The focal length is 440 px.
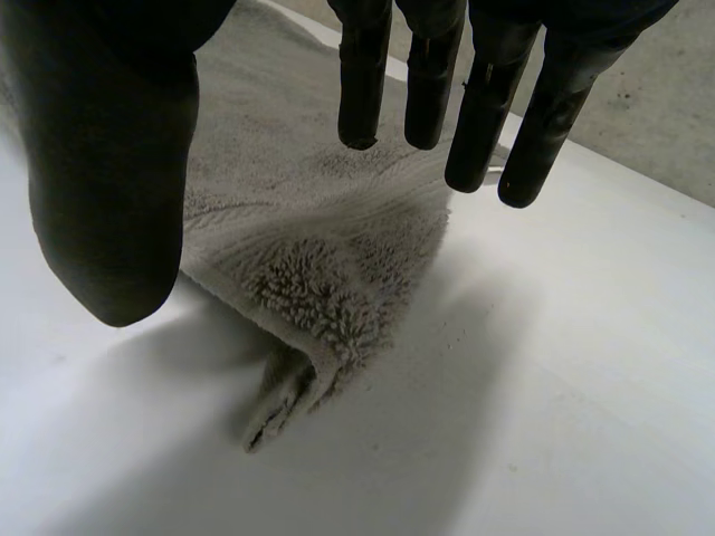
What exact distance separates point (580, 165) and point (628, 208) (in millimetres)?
113

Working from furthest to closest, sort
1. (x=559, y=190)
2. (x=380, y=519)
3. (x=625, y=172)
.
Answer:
(x=625, y=172)
(x=559, y=190)
(x=380, y=519)

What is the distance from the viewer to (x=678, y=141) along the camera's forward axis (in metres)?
0.553

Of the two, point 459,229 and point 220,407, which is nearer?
point 220,407

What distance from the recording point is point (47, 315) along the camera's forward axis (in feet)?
0.402

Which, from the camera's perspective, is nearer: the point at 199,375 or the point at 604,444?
the point at 199,375

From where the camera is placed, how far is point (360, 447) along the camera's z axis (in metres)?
0.117

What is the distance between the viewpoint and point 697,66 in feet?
1.711

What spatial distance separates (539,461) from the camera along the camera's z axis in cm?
12.9

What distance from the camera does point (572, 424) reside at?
0.475ft

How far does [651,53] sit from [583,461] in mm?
601

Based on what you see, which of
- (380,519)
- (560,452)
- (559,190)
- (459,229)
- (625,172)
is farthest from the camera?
(625,172)

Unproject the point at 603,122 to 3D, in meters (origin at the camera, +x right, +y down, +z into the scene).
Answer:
(0.340, -0.193, 0.594)

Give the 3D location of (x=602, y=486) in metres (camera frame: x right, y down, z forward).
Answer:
(0.073, 0.065, 0.128)

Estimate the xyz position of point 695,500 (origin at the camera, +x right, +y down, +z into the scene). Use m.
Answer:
(0.105, 0.073, 0.134)

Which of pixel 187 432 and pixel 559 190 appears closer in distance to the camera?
pixel 187 432

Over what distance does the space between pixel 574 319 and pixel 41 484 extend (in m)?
0.200

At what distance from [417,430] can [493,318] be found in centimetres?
7.3

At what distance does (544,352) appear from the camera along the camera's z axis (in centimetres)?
17.3

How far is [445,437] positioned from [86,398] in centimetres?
9.6

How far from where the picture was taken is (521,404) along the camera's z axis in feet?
0.477

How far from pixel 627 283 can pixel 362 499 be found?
21.8cm

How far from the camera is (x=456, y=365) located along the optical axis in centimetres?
15.1
